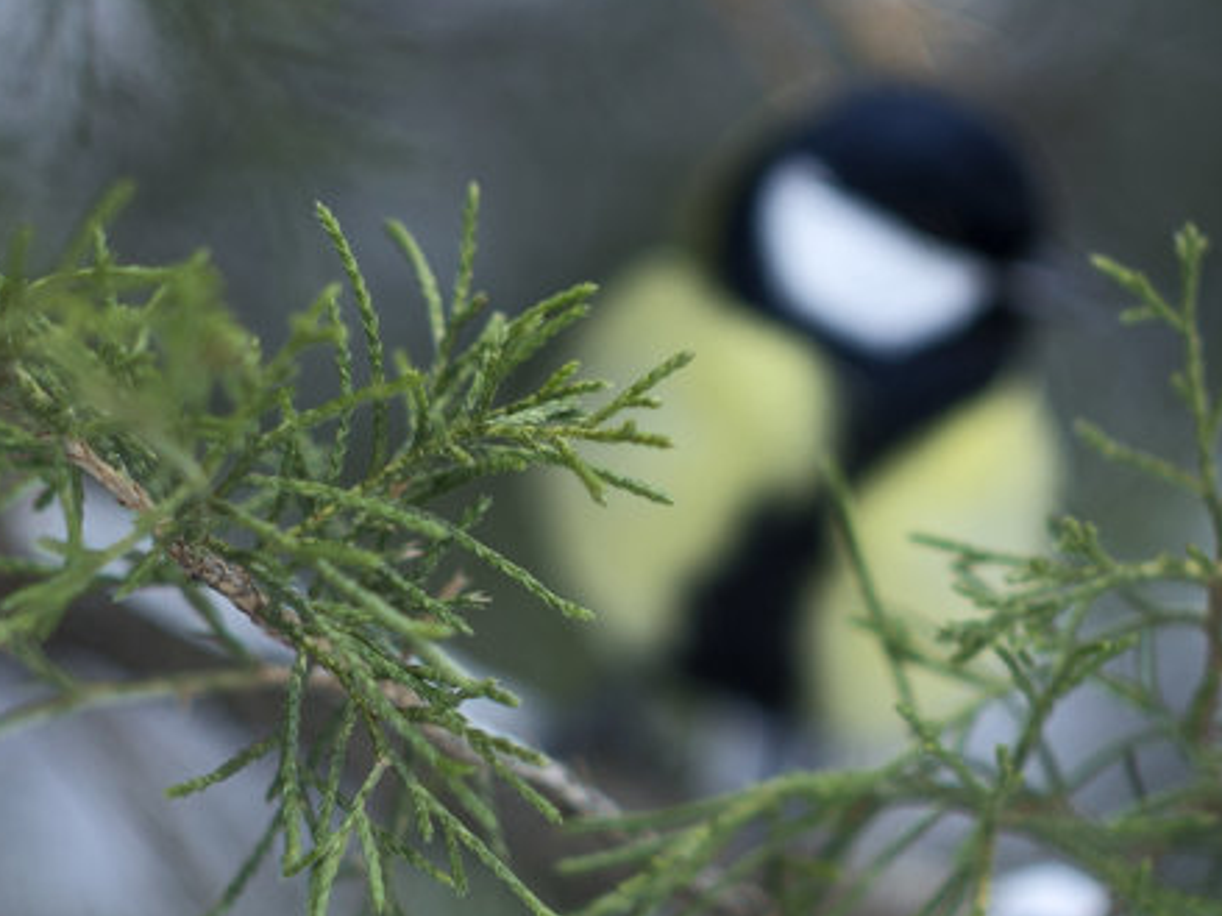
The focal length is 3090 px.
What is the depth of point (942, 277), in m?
0.366
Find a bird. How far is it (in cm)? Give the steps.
Pixel: (822, 399)
Endpoints: (736, 694), (936, 87)
Size in pixels = √((936 − 736)² + (694 − 87)²) = 639 px
Real size ≈ 7.5 cm
Depth = focal length × real size ÷ size in pixels = 3090 × 7.5 ÷ 639 = 36.3 cm
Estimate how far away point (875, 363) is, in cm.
36.2
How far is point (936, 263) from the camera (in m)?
0.365
